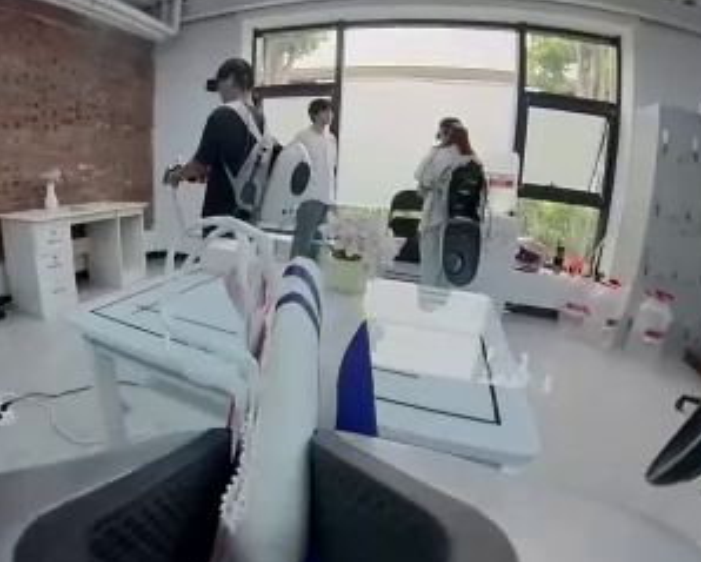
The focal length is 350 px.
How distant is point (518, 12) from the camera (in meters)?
2.534

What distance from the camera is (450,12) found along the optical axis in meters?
2.711

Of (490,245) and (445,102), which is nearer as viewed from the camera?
(490,245)

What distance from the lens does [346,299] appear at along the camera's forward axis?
0.817m

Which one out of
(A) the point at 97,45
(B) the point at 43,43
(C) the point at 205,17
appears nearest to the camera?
(B) the point at 43,43

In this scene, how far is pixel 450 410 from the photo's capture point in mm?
452

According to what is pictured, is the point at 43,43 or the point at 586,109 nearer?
the point at 43,43

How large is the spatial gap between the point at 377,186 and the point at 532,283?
166.4 centimetres

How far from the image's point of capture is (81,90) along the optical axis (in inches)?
91.99

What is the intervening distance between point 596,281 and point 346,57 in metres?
2.957

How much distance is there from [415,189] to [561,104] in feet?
5.086

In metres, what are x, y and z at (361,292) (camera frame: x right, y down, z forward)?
(0.026, 0.028, 0.859)

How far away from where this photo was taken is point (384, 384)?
497 millimetres

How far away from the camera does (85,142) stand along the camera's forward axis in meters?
2.533

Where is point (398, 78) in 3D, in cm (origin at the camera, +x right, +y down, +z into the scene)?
(51.3, -188.5, 310.8)

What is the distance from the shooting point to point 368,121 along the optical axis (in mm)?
3262

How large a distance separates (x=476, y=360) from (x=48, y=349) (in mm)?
2243

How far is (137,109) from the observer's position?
304.5 centimetres

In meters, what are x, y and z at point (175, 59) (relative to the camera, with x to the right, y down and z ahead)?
(-1.798, -2.403, 3.101)

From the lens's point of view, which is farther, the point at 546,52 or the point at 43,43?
the point at 546,52

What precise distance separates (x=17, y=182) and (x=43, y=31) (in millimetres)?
1300

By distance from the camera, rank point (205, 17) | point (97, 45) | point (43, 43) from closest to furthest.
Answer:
point (43, 43), point (97, 45), point (205, 17)

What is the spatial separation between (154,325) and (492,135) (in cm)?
332.4
